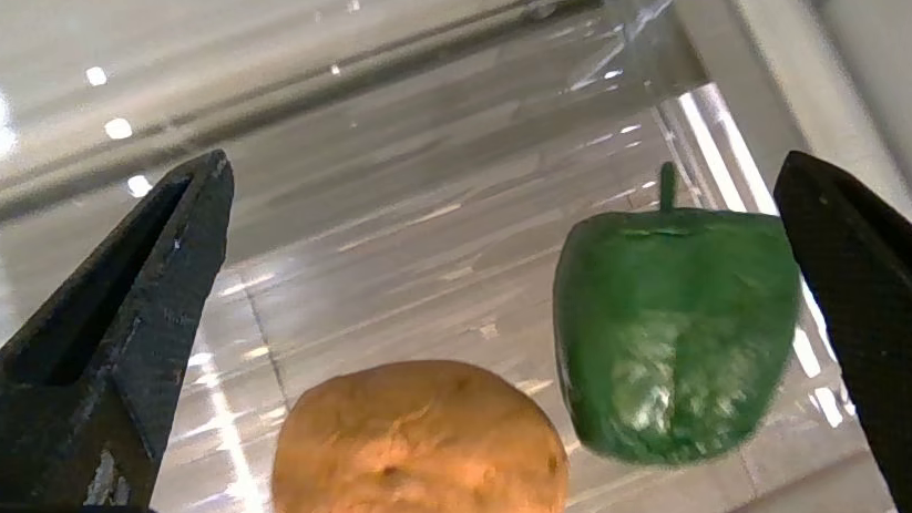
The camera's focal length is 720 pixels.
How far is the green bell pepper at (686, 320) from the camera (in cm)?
20.7
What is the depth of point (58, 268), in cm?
32.2
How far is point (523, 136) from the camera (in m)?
0.344
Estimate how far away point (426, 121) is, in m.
0.344
